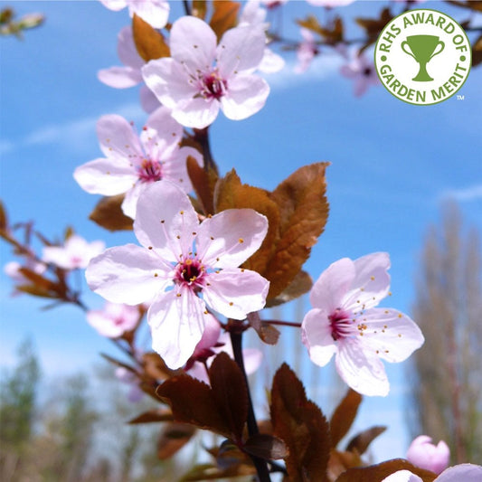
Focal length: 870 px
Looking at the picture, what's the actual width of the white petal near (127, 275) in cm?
0.8 cm

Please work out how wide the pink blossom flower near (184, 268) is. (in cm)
2.3 cm

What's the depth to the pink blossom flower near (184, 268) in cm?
11.6 cm

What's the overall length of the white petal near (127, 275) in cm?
1.1 cm

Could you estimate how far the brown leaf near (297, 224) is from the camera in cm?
11.2 cm

